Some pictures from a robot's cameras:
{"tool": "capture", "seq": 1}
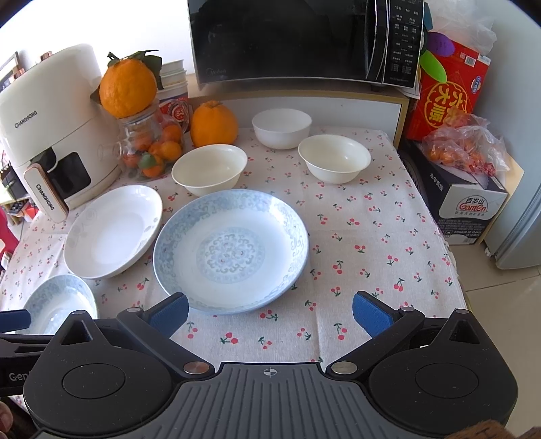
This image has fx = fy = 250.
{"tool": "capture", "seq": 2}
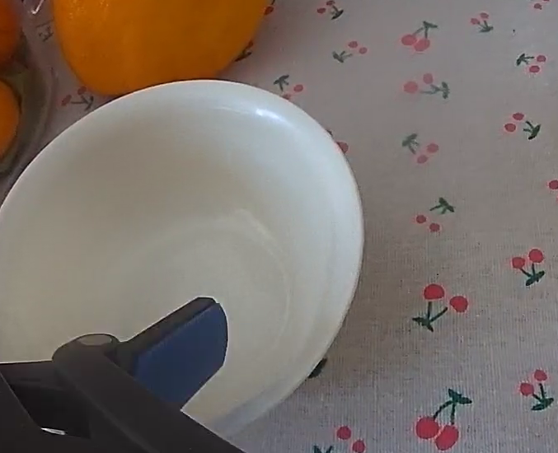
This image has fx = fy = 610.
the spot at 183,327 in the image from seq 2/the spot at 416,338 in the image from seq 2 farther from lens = The spot at 416,338 in the image from seq 2.
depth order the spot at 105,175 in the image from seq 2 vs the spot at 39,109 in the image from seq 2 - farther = The spot at 39,109 in the image from seq 2.
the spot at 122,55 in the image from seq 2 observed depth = 8.6 in.
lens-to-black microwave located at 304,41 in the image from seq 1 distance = 14.7 in.
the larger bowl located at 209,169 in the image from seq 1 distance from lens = 16.0 in.
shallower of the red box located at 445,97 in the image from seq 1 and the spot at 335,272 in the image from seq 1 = The spot at 335,272 in the image from seq 1.
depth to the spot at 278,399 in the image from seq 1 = 1.8 in.
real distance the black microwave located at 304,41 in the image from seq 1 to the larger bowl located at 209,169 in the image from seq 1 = 12.1 in.
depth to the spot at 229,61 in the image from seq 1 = 15.7 in.
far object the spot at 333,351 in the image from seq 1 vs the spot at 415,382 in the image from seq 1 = The spot at 333,351 in the image from seq 1.
